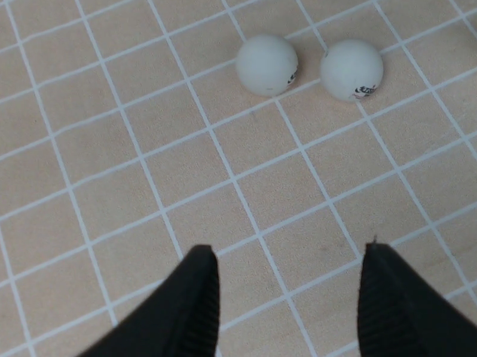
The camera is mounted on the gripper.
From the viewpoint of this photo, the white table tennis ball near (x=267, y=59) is 33.1 centimetres away.
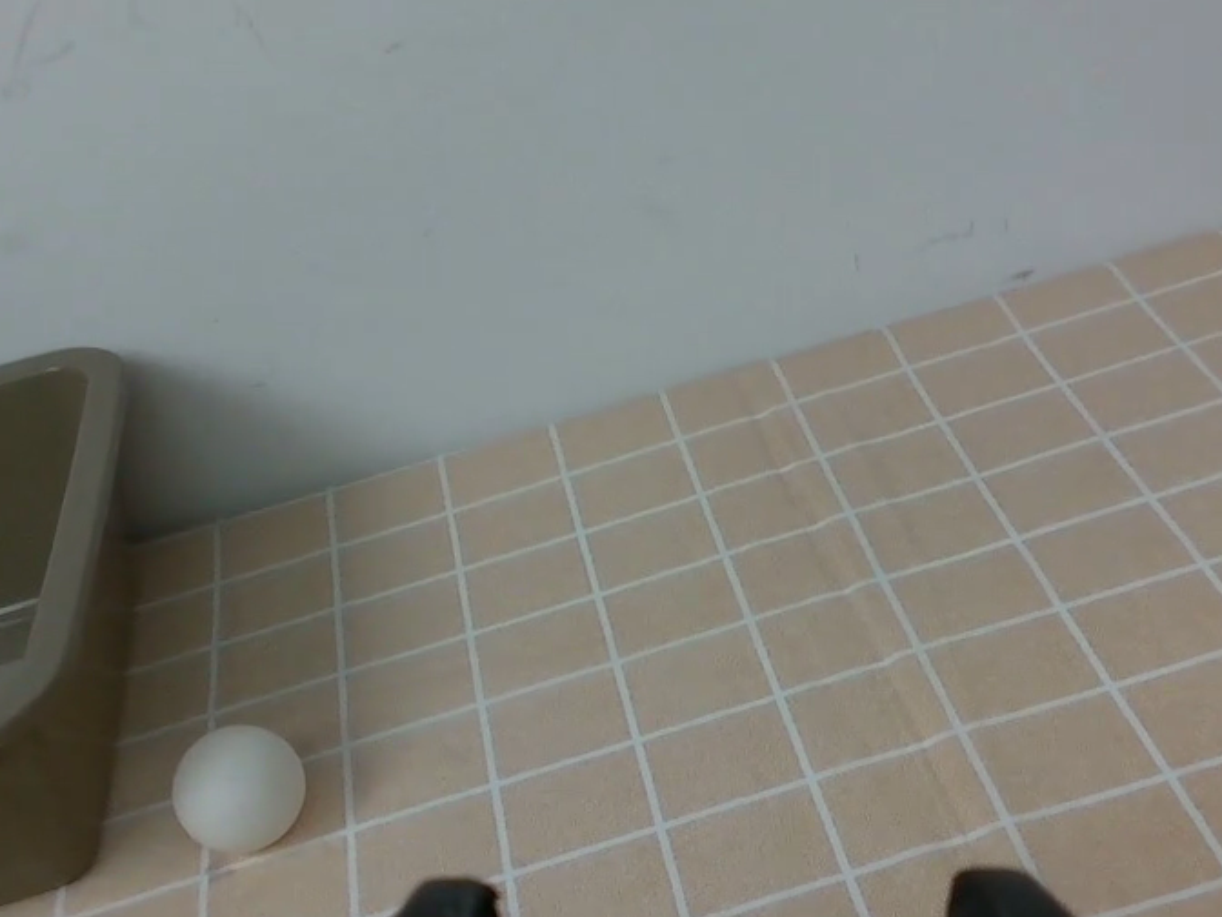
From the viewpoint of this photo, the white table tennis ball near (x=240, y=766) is 51.1 centimetres away.
